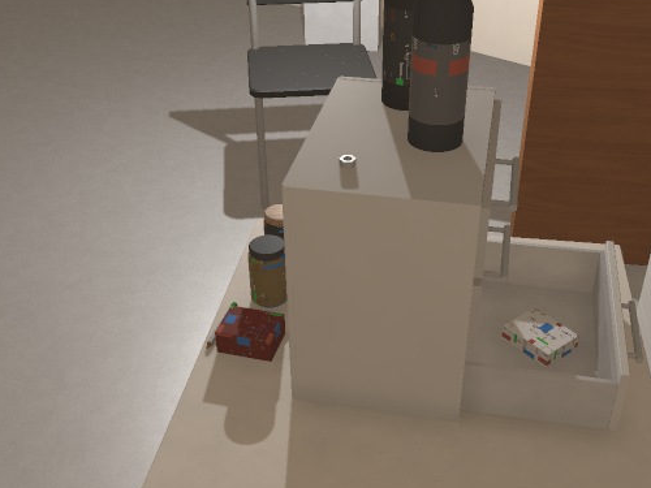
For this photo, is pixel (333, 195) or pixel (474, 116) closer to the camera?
pixel (333, 195)
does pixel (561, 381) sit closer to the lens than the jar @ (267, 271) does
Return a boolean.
true
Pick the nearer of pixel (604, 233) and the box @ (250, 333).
the box @ (250, 333)
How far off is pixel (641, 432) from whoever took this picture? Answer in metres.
~1.20 m
